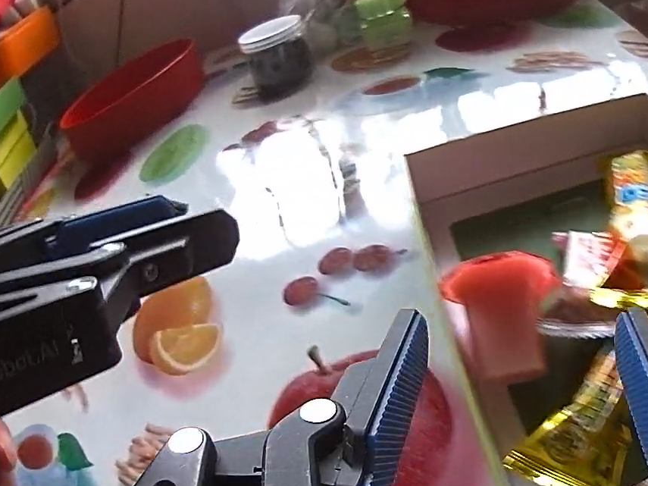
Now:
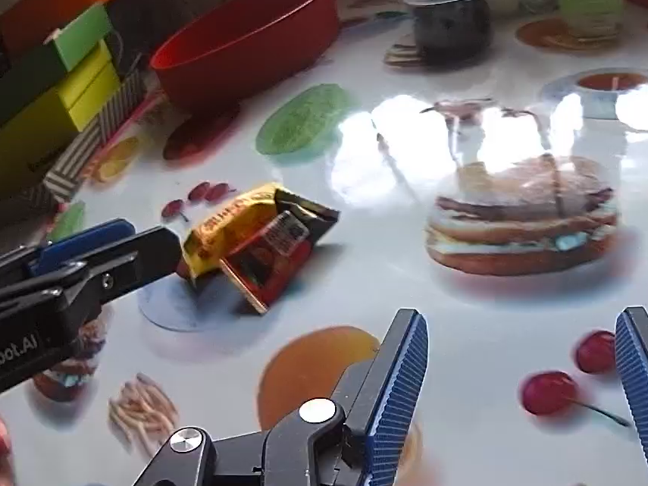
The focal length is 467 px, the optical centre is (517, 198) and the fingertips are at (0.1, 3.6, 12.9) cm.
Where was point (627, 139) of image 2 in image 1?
[390, 126]
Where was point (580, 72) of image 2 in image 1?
[368, 84]
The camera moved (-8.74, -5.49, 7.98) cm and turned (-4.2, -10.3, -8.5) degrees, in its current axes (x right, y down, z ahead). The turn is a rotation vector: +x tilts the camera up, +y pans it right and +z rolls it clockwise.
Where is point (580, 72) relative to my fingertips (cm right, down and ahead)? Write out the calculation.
Same point in image 1: (368, 84)
Lens distortion: too large to triangulate
Depth ≈ 32.4 cm
Right of the camera ≈ 4.5 cm
Down from the camera ≈ -9.0 cm
From the fingertips = (right, down, depth) − fingertips = (4.5, -9.0, 32.4) − (0.1, 3.6, 12.9) = (4.4, -12.6, 19.5) cm
Would the fingertips close on that exact spot? no
